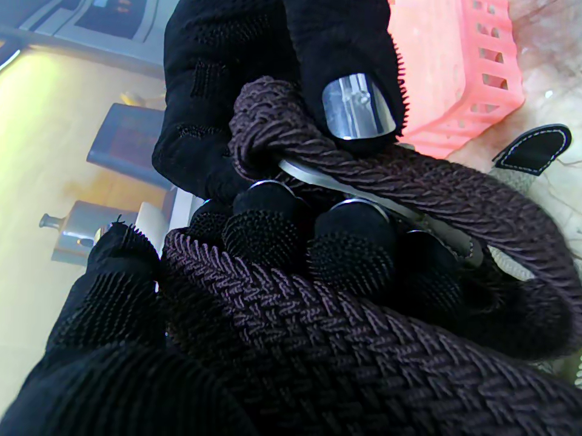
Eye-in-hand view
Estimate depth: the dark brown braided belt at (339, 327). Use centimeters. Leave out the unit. 8.4
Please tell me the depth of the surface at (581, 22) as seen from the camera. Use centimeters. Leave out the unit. 24.7
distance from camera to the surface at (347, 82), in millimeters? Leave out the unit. 76
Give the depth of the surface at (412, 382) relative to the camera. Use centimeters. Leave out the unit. 7.8
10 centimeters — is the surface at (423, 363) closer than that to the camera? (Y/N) Y
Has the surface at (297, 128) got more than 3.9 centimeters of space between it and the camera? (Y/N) Y
